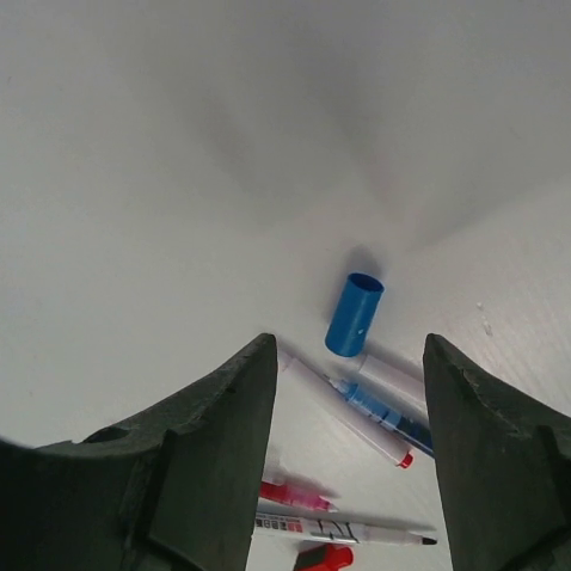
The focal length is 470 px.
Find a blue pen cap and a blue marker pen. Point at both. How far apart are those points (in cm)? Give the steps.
Blue pen cap: at (363, 292), depth ~ 17.4 cm
Blue marker pen: at (411, 430), depth ~ 20.3 cm
Offset in the image plane ~ 6.4 cm
Depth offset = 20.3 - 17.4 = 2.9 cm
Straight-line distance = sqrt(offset in the image plane**2 + depth offset**2) = sqrt(6.4**2 + 2.9**2) = 7.0 cm
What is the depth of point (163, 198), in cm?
18.7
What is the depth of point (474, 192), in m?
0.164
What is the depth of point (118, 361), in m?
0.225
